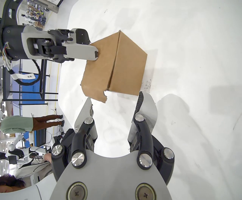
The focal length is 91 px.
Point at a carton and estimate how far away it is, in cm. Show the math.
Pixel: (121, 64)
Edge pixels: (109, 91), (123, 33)
Size in pixels = √((123 - 109)² + (91 - 33)²) = 60 px
Real size ≈ 8.2 cm
Distance from the camera = focal length · real size / size in pixels = 91 · 8.2 / 60 = 12.4 cm
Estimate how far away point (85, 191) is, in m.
0.04
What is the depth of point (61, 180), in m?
0.05
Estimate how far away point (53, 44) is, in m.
0.14
